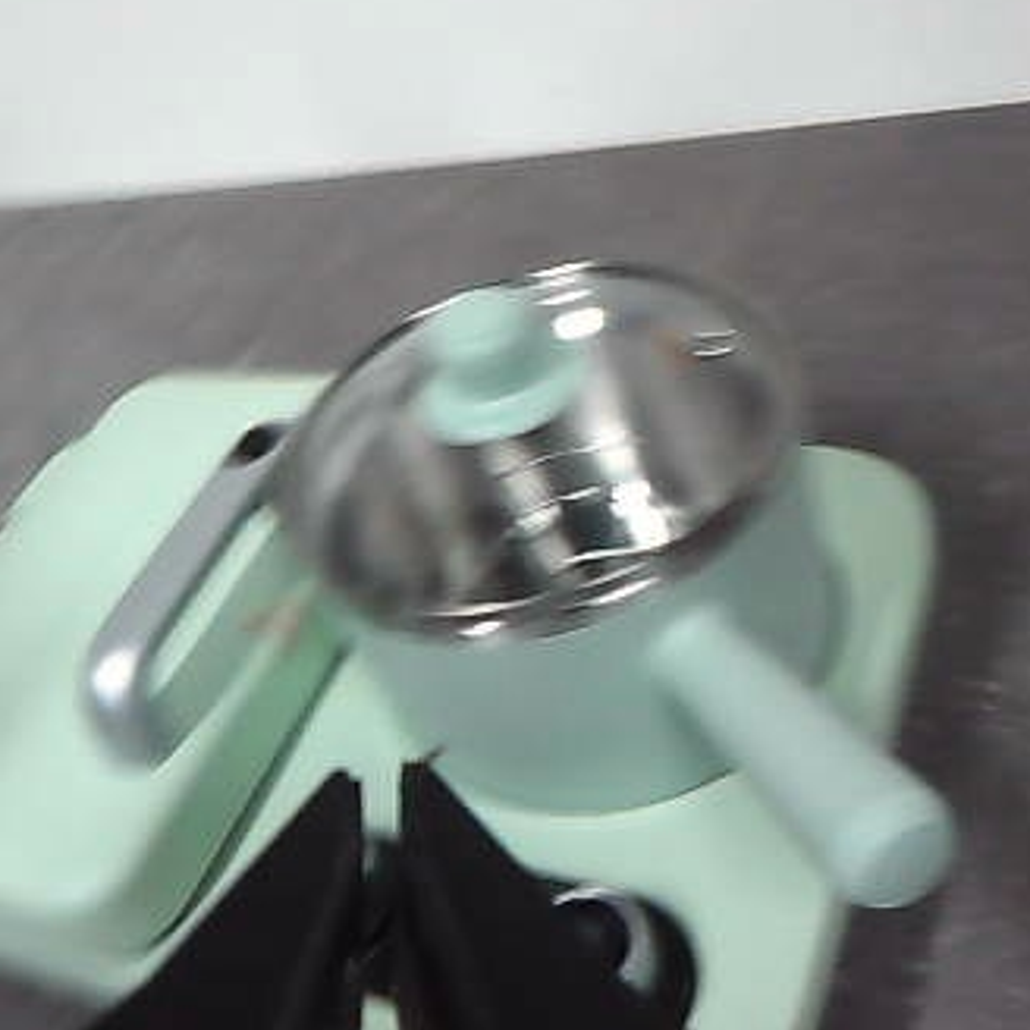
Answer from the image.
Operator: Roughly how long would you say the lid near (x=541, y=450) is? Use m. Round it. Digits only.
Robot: 0.15
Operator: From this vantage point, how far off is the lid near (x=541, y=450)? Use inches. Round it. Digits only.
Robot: 16
